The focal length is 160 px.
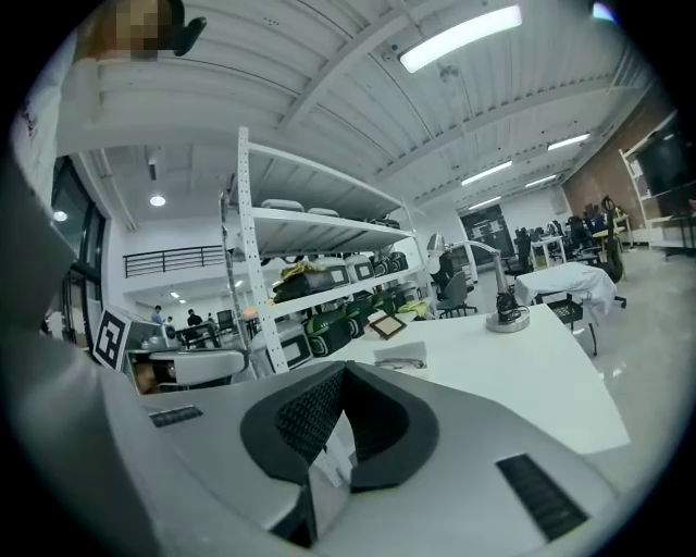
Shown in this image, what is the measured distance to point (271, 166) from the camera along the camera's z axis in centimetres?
82.9

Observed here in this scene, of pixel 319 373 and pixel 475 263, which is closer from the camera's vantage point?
pixel 319 373

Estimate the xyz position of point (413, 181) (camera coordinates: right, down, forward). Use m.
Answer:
(1.460, -2.146, 3.215)

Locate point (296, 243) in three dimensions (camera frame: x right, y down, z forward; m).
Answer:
(-0.384, -0.253, 1.171)

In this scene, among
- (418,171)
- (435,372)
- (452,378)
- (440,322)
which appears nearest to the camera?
(452,378)

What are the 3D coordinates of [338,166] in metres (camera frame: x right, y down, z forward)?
(-0.146, -1.691, 2.237)

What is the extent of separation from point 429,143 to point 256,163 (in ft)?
8.606

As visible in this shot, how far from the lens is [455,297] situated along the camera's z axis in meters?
1.801

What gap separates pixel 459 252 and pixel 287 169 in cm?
500.8

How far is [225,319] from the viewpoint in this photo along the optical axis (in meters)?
4.389

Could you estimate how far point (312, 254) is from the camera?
1.482 metres

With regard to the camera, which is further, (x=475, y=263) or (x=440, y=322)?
(x=475, y=263)

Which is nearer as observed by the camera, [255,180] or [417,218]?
[255,180]

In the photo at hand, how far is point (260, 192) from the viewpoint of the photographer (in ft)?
3.355

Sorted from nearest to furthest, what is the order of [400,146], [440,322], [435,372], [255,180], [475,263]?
[435,372], [440,322], [255,180], [400,146], [475,263]

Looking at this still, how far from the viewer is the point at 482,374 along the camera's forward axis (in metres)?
0.268

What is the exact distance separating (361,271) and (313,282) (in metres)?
0.617

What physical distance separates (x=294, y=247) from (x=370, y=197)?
927mm

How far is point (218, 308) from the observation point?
461.8 centimetres

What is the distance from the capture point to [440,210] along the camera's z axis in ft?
14.442

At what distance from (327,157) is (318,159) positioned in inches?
5.78

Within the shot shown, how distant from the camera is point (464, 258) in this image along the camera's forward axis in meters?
4.236

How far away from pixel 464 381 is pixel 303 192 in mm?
1435
